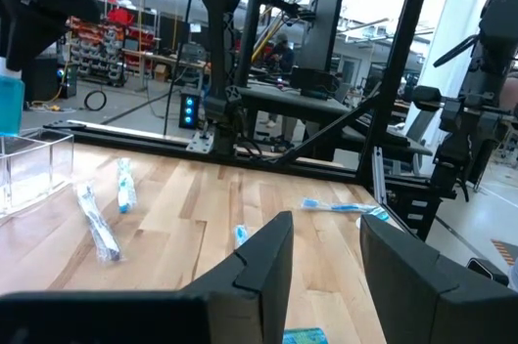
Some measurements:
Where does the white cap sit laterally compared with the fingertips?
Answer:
Left 347 mm.
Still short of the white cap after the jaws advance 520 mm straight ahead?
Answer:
No.
